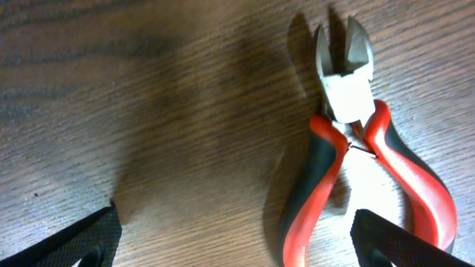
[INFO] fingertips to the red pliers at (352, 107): 0.06 m.
